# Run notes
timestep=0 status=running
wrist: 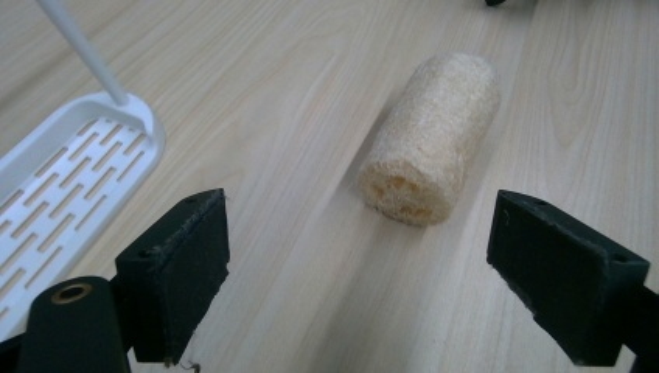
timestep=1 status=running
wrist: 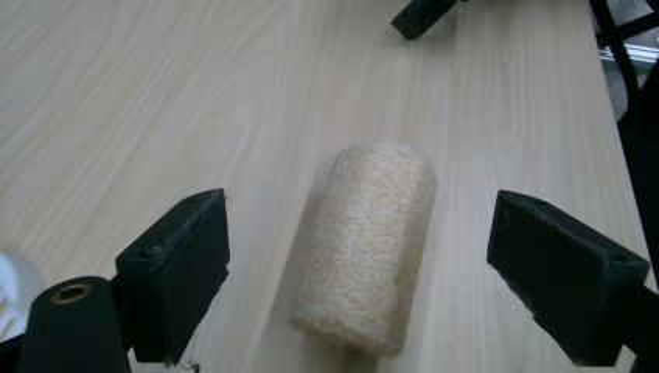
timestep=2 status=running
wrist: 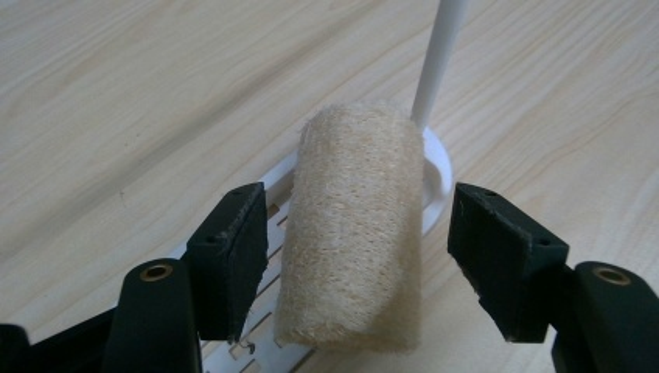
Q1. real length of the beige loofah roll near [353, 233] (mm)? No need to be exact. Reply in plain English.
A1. Judging from the image, the beige loofah roll near [353, 233] is about 75 millimeters long.

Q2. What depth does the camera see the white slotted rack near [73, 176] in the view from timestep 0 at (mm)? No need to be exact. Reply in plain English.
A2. From the lens, the white slotted rack near [73, 176] in the view from timestep 0 is about 188 millimeters away.

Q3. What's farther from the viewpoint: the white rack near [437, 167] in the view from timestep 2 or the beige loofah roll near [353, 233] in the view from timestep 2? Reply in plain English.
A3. Comparing how far the white rack near [437, 167] in the view from timestep 2 and the beige loofah roll near [353, 233] in the view from timestep 2 are from the camera, the farther is the white rack.

